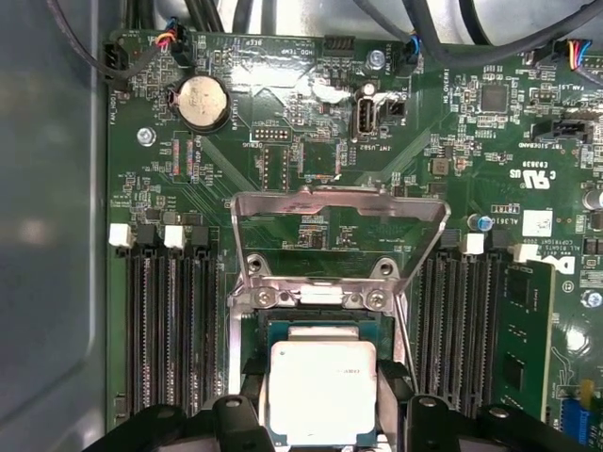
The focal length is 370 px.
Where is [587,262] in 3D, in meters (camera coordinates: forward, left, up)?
(0.165, -0.128, -0.014)

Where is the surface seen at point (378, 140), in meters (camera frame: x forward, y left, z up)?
(0.159, -0.033, 0.038)

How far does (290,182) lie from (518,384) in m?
0.122

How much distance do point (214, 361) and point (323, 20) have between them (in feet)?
0.523

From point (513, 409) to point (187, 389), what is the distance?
124mm

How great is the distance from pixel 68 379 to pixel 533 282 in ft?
0.583

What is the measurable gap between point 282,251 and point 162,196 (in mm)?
56

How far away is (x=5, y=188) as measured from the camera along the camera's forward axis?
0.335 feet

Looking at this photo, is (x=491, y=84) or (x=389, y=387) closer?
(x=389, y=387)

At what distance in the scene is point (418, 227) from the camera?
6.34 inches

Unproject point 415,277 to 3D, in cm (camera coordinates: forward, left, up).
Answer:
(16.1, -5.0, -2.0)

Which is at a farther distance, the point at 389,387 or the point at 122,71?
the point at 122,71

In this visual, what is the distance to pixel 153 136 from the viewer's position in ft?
0.508

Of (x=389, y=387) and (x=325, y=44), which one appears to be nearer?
(x=389, y=387)

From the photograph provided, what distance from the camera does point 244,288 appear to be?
15.8 cm

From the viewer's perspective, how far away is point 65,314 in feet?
0.441

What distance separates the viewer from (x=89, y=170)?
14.7cm

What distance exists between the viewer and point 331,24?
16.8 centimetres

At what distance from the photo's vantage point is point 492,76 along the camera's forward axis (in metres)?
0.159

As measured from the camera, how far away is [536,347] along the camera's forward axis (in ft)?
0.445

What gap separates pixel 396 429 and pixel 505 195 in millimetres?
109
